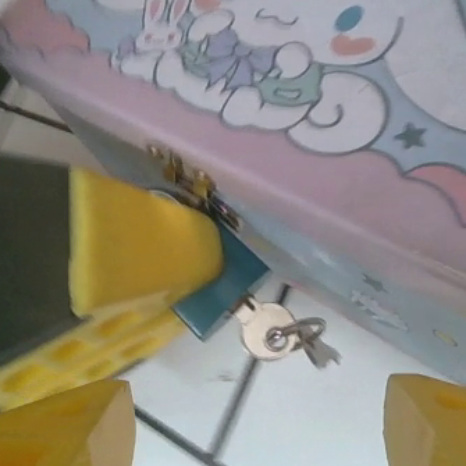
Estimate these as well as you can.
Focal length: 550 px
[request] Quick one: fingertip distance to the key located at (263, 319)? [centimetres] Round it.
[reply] 4 centimetres.
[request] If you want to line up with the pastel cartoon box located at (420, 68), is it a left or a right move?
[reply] Right.
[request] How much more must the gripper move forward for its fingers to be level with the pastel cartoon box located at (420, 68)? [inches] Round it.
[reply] 2 inches.
